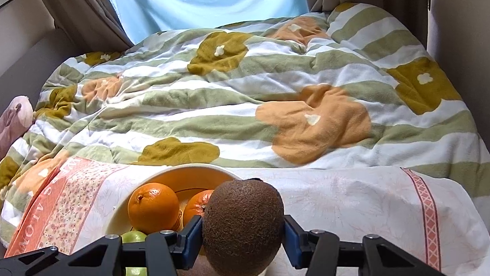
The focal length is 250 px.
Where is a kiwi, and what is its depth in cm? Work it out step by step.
Location: (242, 219)
Edge pixels: (202, 230), (282, 230)
Size in the image = 282 - 202 = 80 px
Actual size: about 4.0 cm
Distance from the camera = focal length * actual size / size in the image = 250 * 4.0 / 80 = 12.5 cm
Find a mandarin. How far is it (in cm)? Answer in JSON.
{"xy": [152, 205], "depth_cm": 25.5}
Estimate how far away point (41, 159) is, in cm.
81.6
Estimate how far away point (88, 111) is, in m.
0.967
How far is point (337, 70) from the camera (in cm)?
65.2
